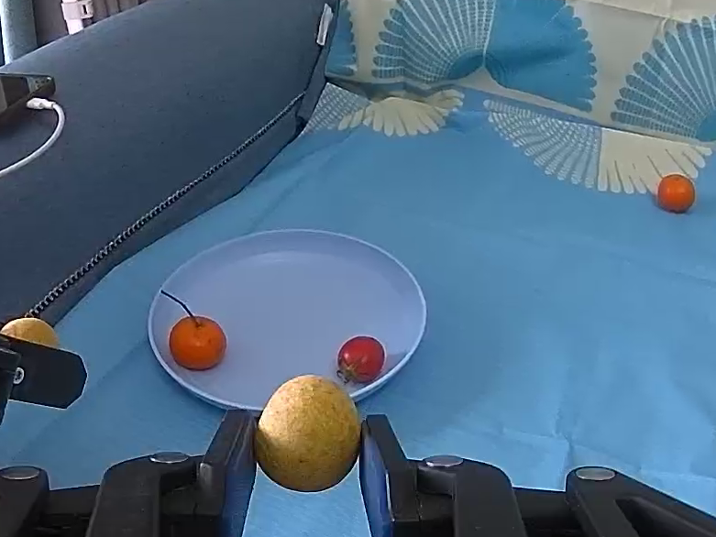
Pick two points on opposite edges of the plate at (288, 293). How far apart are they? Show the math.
Physical size ~ 19.9 cm
Edge pixels: (148, 332), (425, 304)
Size in the image = sqrt((425 - 148)**2 + (332 - 304)**2) = 278 px
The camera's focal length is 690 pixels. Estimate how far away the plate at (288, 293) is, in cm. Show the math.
Distance = focal length * physical size / size in the image = 690 * 19.9 / 278 = 49.4 cm
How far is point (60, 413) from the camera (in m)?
0.43
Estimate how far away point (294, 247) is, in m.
0.56
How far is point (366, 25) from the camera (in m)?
0.78
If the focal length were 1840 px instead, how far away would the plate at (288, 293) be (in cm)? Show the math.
Distance = focal length * physical size / size in the image = 1840 * 19.9 / 278 = 131.7 cm
